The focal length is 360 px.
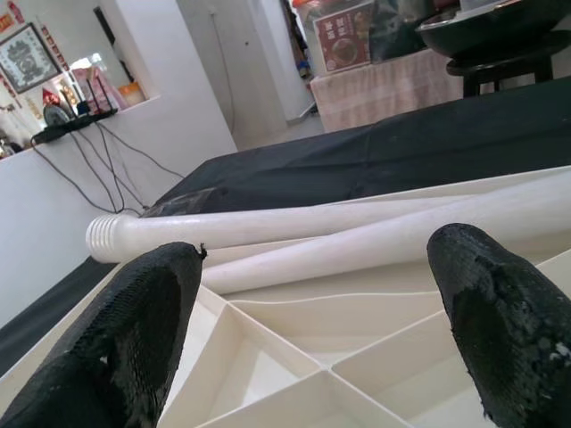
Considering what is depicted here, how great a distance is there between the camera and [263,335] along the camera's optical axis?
0.22m

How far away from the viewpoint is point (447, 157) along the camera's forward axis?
40.0cm

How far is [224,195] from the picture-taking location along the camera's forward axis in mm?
523

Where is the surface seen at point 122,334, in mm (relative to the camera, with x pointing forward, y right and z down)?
(63, -28, 21)

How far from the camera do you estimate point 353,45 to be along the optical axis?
1.23 metres

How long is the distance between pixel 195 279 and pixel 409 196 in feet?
0.73

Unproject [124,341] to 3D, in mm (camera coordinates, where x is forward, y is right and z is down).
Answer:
(64, -27, 22)

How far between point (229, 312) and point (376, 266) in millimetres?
99

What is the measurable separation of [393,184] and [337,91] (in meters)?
1.01

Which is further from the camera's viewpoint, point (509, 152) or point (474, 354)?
point (509, 152)

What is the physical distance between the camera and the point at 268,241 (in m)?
0.29

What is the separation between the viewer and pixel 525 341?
2.46 inches

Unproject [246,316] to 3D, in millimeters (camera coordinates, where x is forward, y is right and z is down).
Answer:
(231, -23, 65)

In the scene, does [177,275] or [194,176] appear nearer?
[177,275]

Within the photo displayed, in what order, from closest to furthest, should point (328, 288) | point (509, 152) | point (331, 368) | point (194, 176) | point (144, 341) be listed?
1. point (144, 341)
2. point (331, 368)
3. point (328, 288)
4. point (509, 152)
5. point (194, 176)

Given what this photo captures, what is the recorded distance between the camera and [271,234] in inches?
11.41

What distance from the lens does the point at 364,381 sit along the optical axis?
0.568 ft

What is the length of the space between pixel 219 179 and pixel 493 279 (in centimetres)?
56.7

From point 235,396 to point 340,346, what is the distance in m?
0.07

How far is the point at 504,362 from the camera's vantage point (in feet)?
0.22

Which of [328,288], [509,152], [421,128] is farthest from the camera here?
[421,128]

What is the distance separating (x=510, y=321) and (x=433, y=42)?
1.01 metres

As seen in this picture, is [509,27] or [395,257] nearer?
[395,257]
